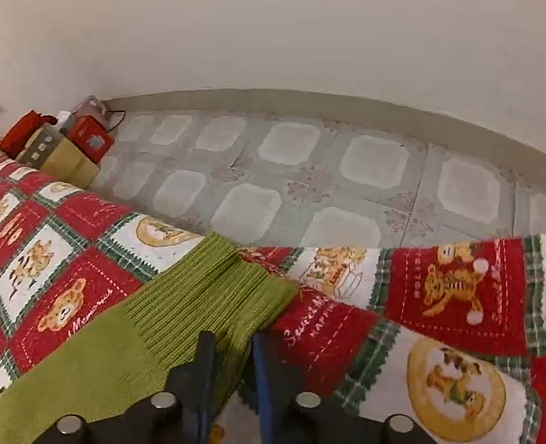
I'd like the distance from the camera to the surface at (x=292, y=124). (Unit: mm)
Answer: The surface at (x=292, y=124) sits about 1093 mm away.
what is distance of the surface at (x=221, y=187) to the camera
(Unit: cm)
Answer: Roughly 102.4 cm.
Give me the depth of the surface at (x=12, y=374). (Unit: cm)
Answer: The camera is 12.6 cm from the surface at (x=12, y=374).
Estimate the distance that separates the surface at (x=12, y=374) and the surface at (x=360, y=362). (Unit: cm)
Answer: Around 20.9 cm.
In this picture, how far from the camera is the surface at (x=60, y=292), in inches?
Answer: I'd estimate 6.6 in.
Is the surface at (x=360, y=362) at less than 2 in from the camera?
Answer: Nope
